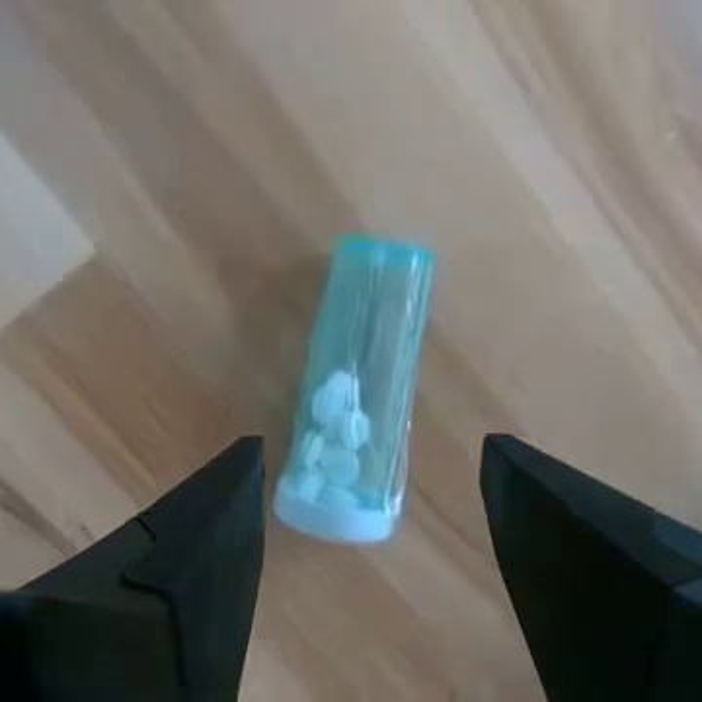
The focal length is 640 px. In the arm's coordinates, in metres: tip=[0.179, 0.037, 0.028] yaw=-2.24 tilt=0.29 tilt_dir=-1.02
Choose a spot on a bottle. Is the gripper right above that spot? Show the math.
Bottle: pixel (344, 476)
Going straight down, the gripper lands at: (357, 420)
Offset right in the picture ≈ -0.003 m
Offset up in the picture ≈ -0.012 m
Picture right, in the arm's axes = (cos(yaw), sin(yaw)) = (cos(-2.24), sin(-2.24)) = (-0.620, -0.784)
Picture up, in the arm's axes = (-sin(yaw), cos(yaw)) = (0.784, -0.620)
Move = offset right · picture right + offset up · picture up = -0.003 · (-0.620, -0.784) + (-0.012) · (0.784, -0.620) = (-0.008, 0.010) m
Target = tip + move = (0.179, 0.037) + (-0.008, 0.010) = (0.171, 0.047) m
Distance to move = √((-0.008)² + 0.010²) = 0.013 m
Lined up (within 0.02 m)? 0.013 < 0.02, so yes
